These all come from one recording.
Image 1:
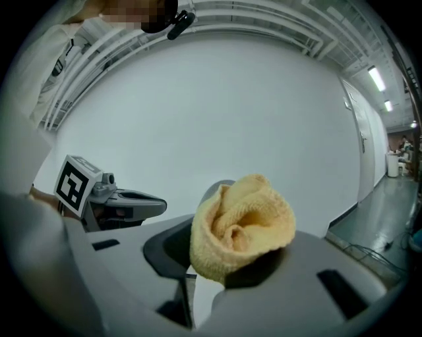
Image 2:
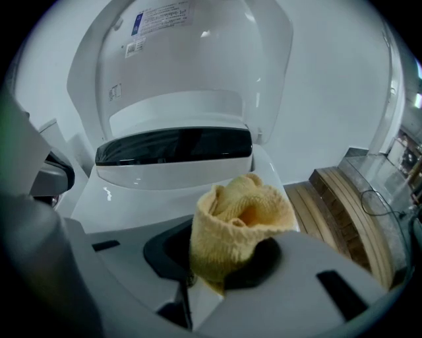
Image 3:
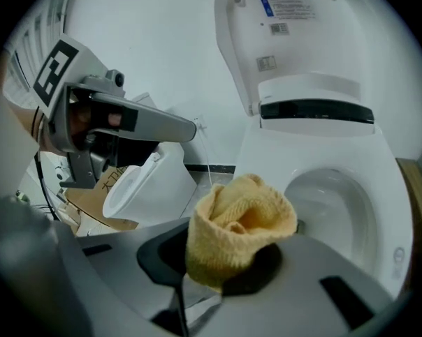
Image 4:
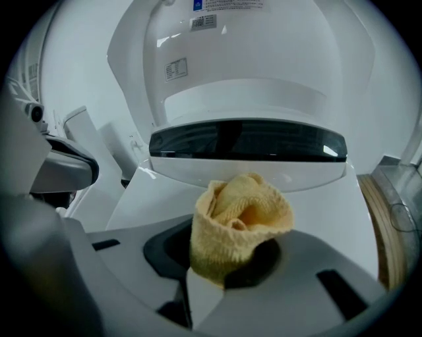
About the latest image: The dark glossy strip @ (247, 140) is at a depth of 10.1 cm.
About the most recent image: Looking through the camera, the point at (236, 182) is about 9.9 cm away.
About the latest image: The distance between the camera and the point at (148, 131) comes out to 17.8 cm.
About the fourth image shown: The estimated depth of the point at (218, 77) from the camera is 12.9 cm.
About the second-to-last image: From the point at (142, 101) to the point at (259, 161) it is 57.4 cm.
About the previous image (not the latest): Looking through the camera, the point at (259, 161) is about 20.4 cm away.
